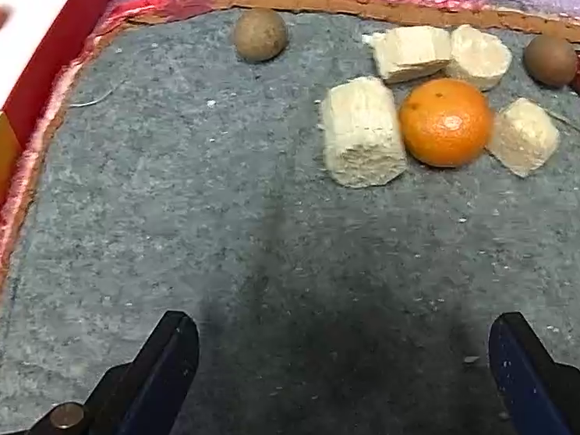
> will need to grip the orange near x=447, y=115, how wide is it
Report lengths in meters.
0.033 m
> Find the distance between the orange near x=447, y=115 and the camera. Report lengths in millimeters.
159 mm
